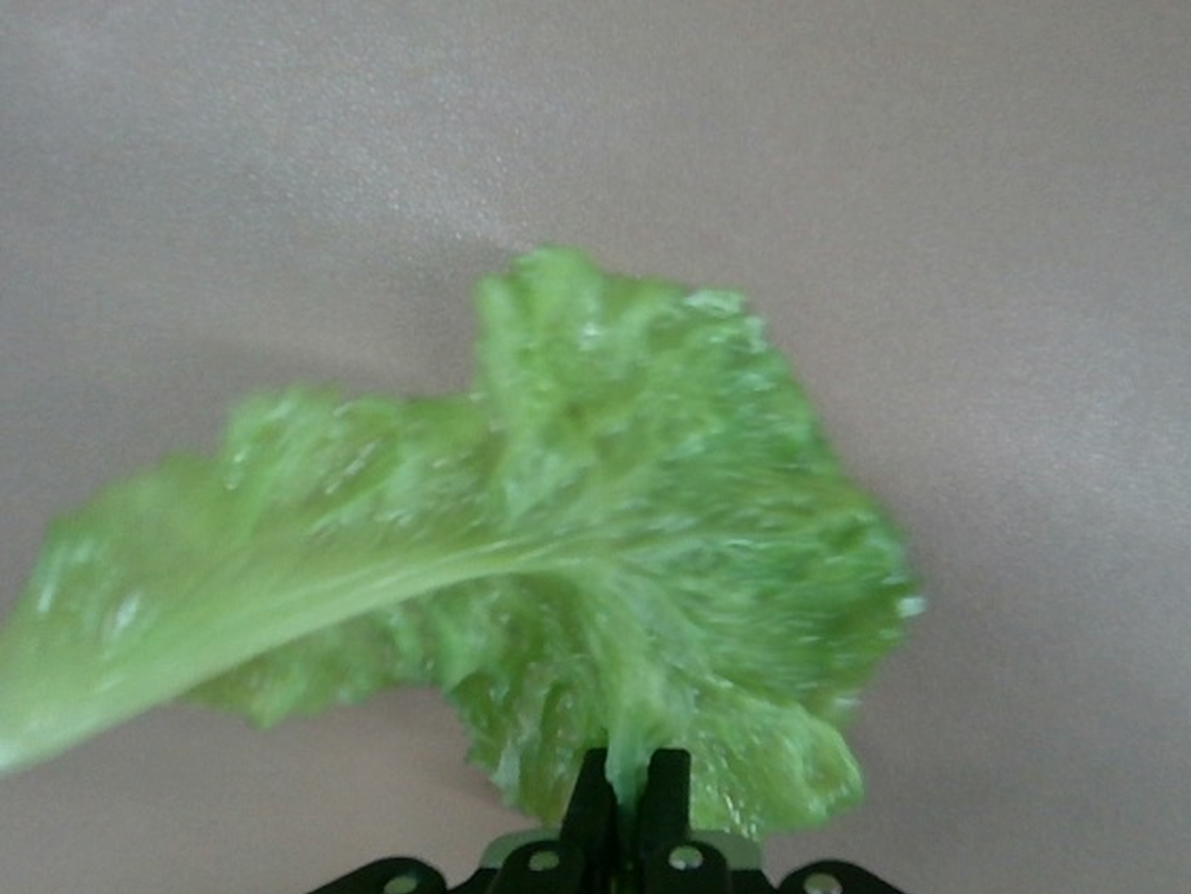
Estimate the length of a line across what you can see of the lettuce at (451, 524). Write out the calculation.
True size ≈ 14.6 cm
Edge pixels: (101, 492), (904, 567)
Size in pixels = √((904 − 101)² + (567 − 492)²) = 806 px
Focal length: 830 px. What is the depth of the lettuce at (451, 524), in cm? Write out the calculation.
Distance = focal length × true size / size in pixels = 830 × 14.6 / 806 = 15.0 cm
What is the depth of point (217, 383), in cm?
16.7
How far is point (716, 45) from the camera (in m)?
0.161
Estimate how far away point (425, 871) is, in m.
0.115
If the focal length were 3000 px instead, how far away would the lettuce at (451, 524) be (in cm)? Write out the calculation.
Distance = focal length × true size / size in pixels = 3000 × 14.6 / 806 = 54.3 cm
